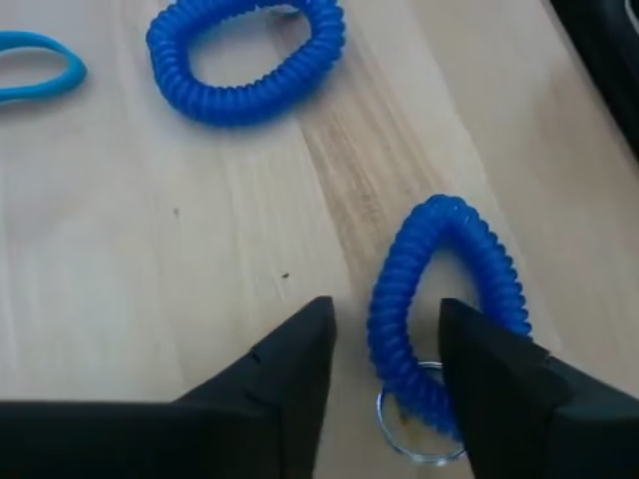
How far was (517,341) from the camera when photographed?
7.8cm

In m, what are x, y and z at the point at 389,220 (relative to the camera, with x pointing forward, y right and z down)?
(0.107, 0.018, -0.005)

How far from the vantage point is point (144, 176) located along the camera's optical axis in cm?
11.4

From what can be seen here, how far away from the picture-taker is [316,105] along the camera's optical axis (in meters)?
0.12

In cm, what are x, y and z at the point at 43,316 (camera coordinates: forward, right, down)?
(10.5, -6.6, 1.8)

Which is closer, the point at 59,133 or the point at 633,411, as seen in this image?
the point at 633,411

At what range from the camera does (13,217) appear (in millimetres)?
112

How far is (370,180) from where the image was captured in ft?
0.36

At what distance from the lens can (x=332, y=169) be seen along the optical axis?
10.9 centimetres

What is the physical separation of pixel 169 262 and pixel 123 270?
11 mm

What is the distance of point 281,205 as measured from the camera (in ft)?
0.35

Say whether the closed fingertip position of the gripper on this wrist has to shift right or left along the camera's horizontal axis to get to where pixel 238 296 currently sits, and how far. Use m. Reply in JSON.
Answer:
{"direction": "left", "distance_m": 0.035}

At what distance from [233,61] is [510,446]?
114 millimetres

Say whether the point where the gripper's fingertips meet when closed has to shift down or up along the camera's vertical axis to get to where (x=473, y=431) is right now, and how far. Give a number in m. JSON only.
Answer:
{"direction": "down", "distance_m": 0.017}

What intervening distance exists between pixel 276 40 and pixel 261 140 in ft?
0.11

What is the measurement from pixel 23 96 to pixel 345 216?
9.2 cm

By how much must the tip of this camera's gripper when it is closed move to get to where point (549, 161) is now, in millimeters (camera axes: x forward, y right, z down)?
(0, 44, -40)

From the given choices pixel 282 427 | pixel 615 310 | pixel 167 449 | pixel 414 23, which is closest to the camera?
pixel 167 449

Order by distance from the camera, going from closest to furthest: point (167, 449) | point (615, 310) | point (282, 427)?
point (167, 449) < point (282, 427) < point (615, 310)

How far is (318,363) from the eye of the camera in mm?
83

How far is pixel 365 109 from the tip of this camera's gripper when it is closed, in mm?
55

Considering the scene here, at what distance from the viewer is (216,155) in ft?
0.38

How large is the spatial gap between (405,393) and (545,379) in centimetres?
3.4

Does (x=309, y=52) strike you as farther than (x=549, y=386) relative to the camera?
Yes

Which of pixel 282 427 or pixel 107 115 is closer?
pixel 282 427

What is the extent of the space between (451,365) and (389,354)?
0.01m

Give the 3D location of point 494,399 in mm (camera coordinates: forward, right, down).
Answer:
(72, 30, 28)
